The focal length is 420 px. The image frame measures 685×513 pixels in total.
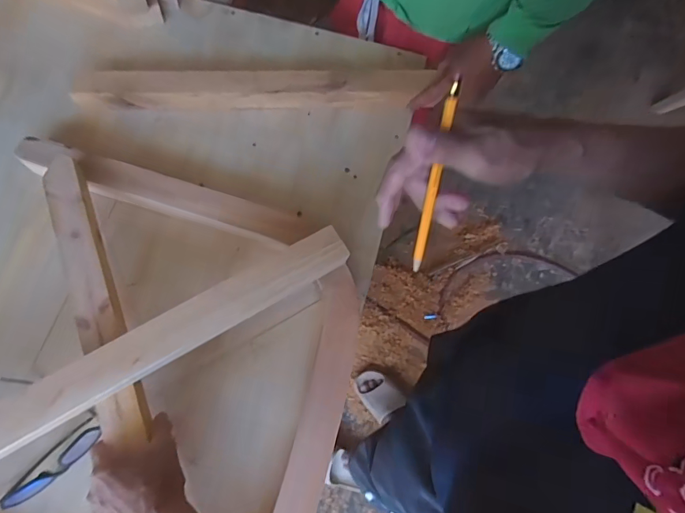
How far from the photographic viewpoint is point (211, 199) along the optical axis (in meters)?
0.592

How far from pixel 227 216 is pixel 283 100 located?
228mm

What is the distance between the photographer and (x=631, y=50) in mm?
1771

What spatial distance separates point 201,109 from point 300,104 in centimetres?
16.1

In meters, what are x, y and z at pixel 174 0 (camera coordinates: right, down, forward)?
(-0.298, -0.453, 0.713)

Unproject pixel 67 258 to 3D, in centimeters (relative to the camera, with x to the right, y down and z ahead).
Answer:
(-34.6, 0.3, 49.3)

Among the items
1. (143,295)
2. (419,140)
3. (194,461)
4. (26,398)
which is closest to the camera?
(419,140)

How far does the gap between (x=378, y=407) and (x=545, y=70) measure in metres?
1.359

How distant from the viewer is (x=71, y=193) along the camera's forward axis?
20.58 inches

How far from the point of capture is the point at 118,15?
0.713 meters

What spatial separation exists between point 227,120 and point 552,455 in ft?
2.079

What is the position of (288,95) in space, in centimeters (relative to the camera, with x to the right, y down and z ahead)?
(-9.1, -26.4, 68.0)

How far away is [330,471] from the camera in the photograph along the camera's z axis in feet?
3.858

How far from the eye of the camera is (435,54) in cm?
75.1

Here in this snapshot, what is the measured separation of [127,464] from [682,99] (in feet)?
6.423

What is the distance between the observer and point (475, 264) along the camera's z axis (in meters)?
1.405

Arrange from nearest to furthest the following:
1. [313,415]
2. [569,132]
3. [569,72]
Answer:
[569,132], [313,415], [569,72]

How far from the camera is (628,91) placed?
183.7 cm

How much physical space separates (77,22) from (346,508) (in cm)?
134.9

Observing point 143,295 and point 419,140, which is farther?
point 143,295

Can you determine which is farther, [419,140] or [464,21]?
[464,21]

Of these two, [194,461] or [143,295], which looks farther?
[143,295]

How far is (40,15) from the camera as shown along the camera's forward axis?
71.2cm
